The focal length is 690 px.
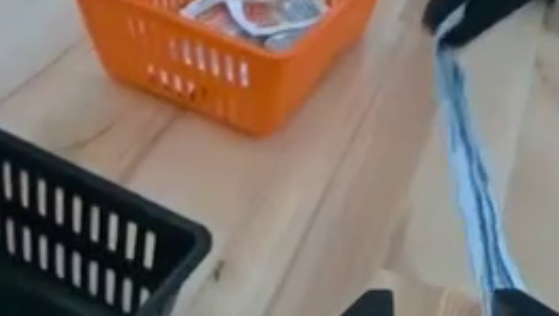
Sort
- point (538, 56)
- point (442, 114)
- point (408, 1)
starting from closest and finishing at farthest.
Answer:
point (442, 114) < point (538, 56) < point (408, 1)

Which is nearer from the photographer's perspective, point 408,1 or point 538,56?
point 538,56

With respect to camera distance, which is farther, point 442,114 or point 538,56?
point 538,56

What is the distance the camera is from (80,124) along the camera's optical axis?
13.16 inches

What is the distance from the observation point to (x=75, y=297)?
256 millimetres

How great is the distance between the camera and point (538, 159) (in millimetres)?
346

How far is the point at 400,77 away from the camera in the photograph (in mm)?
389

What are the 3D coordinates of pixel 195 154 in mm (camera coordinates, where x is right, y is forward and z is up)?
(-37, 326, 1)

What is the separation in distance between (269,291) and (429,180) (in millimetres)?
102

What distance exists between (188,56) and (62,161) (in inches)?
3.91

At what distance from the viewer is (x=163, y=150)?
0.33m

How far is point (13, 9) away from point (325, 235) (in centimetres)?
22.2

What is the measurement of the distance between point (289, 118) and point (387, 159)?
0.176ft

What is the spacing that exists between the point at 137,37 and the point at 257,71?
6.0cm

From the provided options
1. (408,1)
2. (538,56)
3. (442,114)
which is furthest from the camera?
(408,1)

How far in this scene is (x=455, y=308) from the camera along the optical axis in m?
0.27

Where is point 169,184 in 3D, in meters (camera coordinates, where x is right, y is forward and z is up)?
(-0.046, 0.310, -0.012)

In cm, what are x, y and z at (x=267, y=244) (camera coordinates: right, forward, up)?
(-0.4, 28.9, -3.6)

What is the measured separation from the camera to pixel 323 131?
34.6cm

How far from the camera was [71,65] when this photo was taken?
0.37 metres

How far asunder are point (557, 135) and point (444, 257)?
121 millimetres

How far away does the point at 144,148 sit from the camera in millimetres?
326
